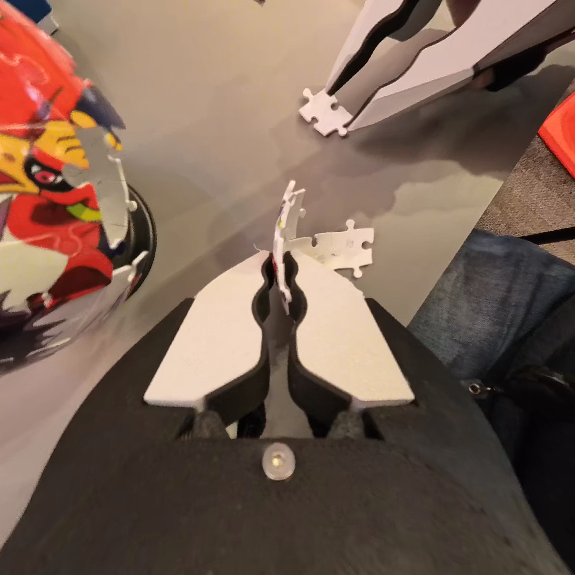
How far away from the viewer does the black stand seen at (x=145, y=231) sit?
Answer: It's roughly 0.159 m from the lens.
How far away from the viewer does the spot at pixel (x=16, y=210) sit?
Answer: It's roughly 0.058 m from the lens.
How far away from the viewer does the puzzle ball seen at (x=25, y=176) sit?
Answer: It's roughly 0.058 m from the lens.
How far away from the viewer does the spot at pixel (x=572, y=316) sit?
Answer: It's roughly 0.181 m from the lens.
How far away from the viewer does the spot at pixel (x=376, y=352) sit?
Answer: It's roughly 0.076 m from the lens.
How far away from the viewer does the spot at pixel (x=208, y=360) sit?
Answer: It's roughly 0.073 m from the lens.
